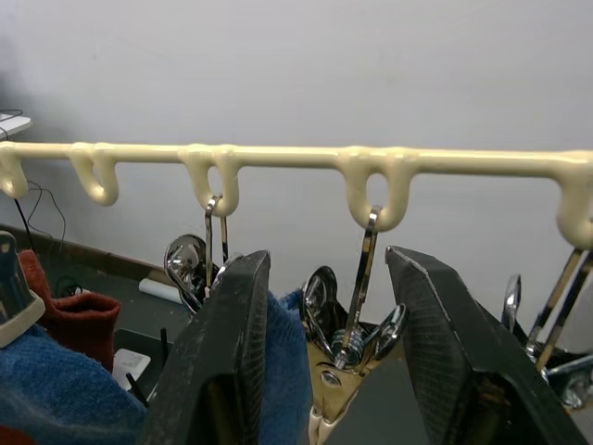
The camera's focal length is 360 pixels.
Of the surface at column 472, row 166 and the surface at column 447, row 335, nearest the camera position is the surface at column 447, row 335.
The surface at column 386, row 167 sits 10.6cm from the camera.
The picture puts the surface at column 395, row 316 at a depth of 9.4cm.
